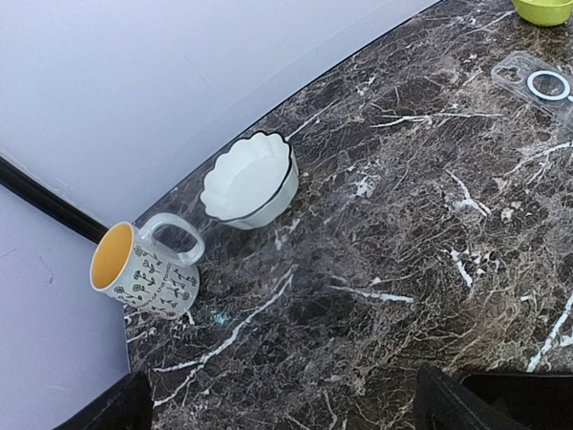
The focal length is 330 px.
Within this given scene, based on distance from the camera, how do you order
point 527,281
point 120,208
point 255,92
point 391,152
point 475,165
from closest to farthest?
point 527,281, point 475,165, point 391,152, point 255,92, point 120,208

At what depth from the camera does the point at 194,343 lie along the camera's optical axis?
0.364 metres

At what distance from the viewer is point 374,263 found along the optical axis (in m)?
0.310

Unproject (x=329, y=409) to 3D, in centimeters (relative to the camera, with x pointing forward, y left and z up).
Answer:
(25.5, -4.0, -17.3)

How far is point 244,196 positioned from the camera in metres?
0.439

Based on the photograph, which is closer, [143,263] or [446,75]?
[143,263]

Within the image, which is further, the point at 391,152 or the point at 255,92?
the point at 255,92

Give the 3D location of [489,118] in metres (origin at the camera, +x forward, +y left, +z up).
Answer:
(0.320, -0.236, 0.111)

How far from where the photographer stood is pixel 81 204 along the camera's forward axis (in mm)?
540

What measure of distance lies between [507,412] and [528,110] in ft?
1.036

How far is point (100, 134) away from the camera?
47.5 centimetres

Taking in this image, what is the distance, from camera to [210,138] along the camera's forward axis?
558 mm

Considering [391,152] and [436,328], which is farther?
[391,152]

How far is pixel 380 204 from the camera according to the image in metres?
0.341

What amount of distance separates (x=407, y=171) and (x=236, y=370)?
284 millimetres

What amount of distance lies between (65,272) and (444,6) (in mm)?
814

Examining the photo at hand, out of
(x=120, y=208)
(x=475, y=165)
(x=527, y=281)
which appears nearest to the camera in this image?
(x=527, y=281)

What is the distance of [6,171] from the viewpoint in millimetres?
412

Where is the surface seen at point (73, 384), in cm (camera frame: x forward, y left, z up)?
(33.7, 28.9, -23.0)

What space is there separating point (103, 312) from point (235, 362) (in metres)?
0.300

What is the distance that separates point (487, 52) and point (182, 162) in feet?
1.753

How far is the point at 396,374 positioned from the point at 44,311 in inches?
18.27

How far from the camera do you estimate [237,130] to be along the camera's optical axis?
1.853 feet
